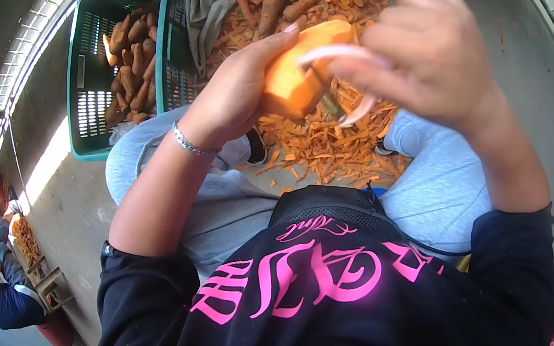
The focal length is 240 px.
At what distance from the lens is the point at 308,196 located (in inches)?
13.26

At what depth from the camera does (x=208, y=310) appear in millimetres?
184

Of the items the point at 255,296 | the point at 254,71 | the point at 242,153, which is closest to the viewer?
the point at 254,71

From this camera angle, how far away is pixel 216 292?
20.5cm

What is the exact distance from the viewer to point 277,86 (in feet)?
0.573

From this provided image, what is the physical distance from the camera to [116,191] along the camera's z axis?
0.931ft

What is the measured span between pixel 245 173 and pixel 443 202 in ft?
1.887

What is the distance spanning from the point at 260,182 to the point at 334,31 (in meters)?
0.613

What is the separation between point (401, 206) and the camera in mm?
354

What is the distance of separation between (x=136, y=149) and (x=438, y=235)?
17.92 inches

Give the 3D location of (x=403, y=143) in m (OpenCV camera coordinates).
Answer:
(0.315, -0.069, 0.534)

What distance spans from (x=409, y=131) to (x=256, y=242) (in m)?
0.431

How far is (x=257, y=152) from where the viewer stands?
68.1 cm

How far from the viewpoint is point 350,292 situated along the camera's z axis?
0.188 meters

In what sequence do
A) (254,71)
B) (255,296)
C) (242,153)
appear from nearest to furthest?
(254,71), (255,296), (242,153)

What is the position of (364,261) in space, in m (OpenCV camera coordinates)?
(0.083, 0.087, 0.209)

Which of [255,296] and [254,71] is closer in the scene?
[254,71]

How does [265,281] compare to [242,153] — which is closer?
[265,281]

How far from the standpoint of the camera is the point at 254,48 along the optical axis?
162mm

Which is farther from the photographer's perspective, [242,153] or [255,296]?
[242,153]

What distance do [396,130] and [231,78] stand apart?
517 millimetres

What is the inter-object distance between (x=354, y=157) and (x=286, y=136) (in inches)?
8.53

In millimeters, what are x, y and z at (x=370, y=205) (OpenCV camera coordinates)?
(135, 49, 327)
